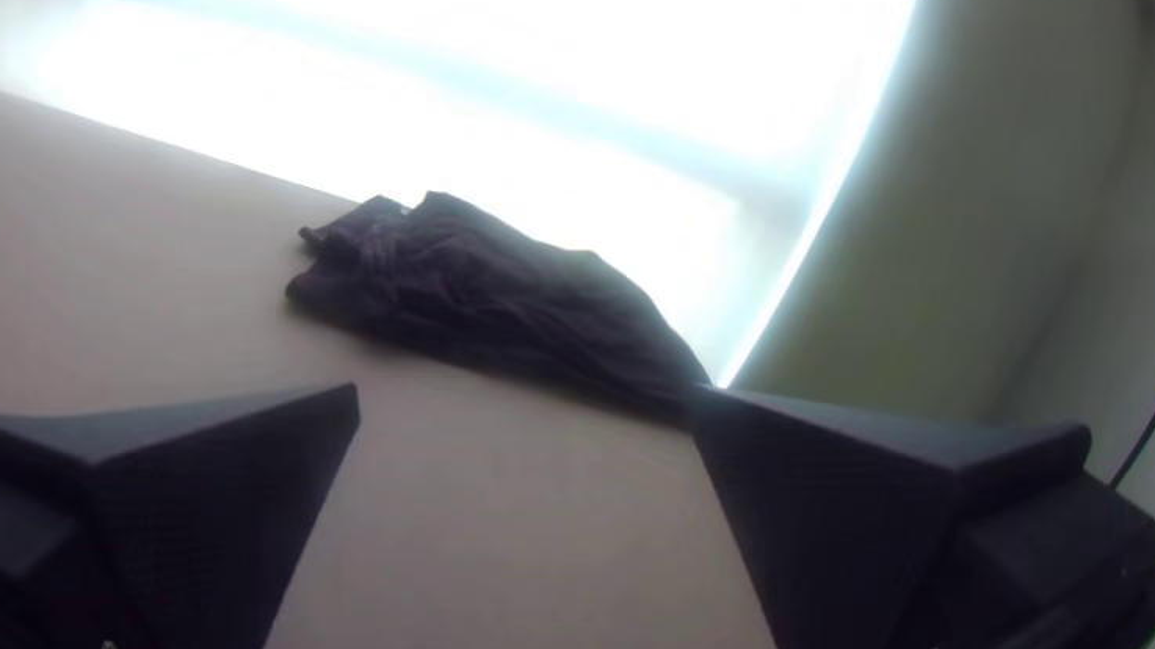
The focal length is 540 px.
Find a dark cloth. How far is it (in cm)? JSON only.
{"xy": [430, 276], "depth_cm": 38.1}
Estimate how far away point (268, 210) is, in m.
0.440
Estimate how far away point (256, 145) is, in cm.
61.7
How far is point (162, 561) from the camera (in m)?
0.045
